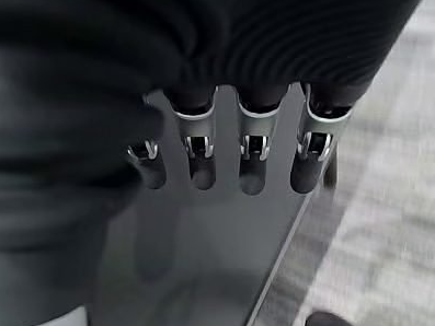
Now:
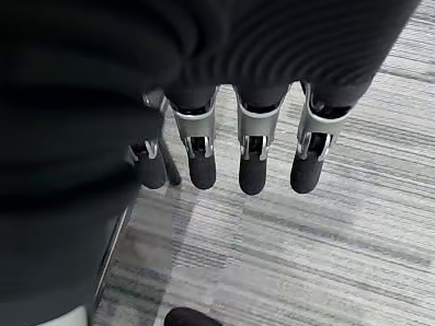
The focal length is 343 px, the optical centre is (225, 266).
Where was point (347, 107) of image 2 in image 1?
on the gripper
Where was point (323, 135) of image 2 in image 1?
on the gripper
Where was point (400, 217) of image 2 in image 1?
out of view
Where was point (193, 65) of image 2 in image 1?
on the gripper
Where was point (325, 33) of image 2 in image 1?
on the gripper
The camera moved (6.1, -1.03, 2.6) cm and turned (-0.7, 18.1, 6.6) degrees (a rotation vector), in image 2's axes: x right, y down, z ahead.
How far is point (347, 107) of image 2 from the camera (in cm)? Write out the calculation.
In image 1: it moves with the camera, so can't triangulate
Depth ~ 10.8 cm
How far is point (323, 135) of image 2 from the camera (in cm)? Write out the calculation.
In image 1: it moves with the camera, so can't triangulate
Depth ~ 13.3 cm
